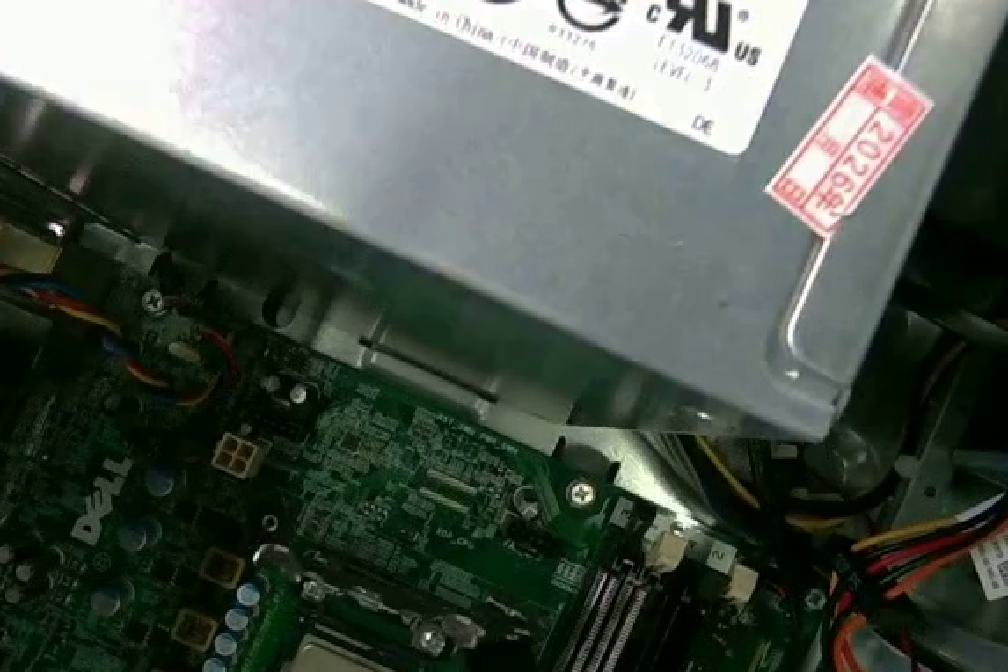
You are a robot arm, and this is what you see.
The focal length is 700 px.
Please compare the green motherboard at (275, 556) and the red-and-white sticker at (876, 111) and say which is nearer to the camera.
The red-and-white sticker
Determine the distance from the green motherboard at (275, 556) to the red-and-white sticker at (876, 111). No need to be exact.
Approximately 18 cm
